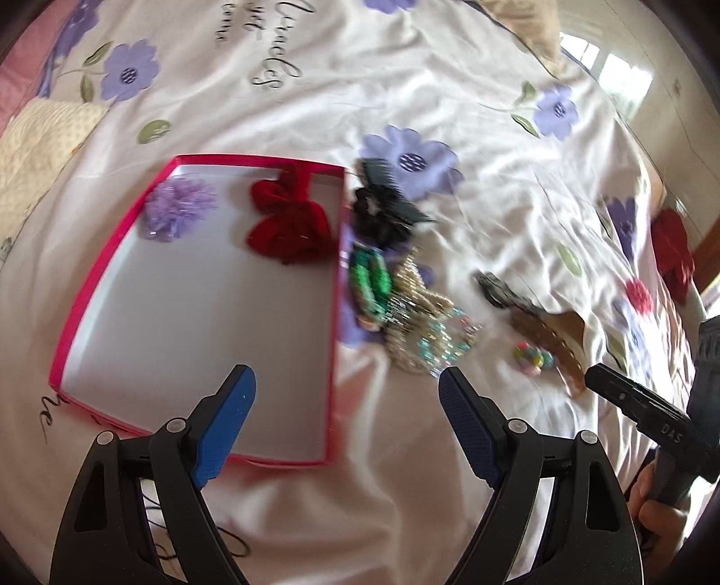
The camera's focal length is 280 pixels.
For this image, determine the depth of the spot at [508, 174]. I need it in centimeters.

41.2 centimeters

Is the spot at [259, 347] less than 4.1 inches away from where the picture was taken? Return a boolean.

False

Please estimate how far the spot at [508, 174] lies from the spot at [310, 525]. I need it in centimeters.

55.7 centimeters

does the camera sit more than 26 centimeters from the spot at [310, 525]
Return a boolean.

False

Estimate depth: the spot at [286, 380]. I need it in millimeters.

177 millimeters

